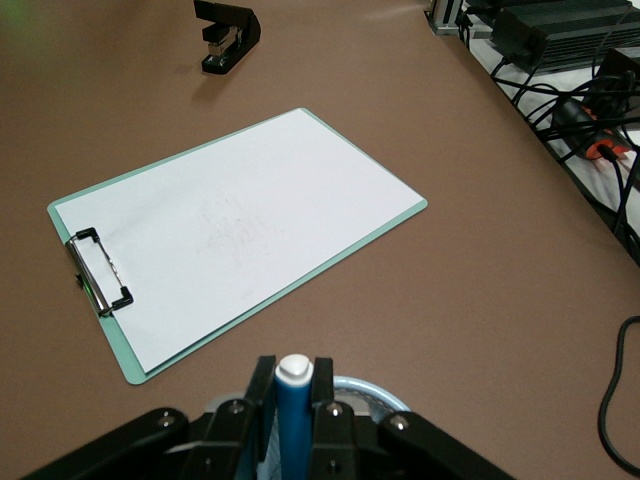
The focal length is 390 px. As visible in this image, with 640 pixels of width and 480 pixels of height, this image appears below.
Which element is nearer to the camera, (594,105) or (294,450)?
(294,450)

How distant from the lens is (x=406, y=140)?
46.9cm

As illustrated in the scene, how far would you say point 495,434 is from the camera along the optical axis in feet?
0.841

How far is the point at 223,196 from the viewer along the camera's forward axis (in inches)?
15.31

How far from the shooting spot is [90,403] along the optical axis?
25.8 centimetres

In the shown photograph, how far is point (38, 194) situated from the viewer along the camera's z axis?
38.4 centimetres

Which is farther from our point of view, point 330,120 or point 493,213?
point 330,120

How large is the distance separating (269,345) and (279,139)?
259mm

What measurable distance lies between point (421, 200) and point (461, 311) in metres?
0.130

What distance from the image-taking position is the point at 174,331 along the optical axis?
291 millimetres

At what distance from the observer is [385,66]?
23.24 inches

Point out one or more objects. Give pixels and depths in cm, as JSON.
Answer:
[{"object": "blue marker", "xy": [294, 415], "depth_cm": 14.0}]

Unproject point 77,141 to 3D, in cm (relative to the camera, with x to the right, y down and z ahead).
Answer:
(-28.2, -11.5, 44.1)

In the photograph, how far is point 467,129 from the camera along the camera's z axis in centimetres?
49.1

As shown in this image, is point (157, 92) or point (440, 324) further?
point (157, 92)

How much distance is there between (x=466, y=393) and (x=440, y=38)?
2.024 feet

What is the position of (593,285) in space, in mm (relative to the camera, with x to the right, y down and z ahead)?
(240, 39, 340)

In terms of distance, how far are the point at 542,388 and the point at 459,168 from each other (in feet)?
0.816
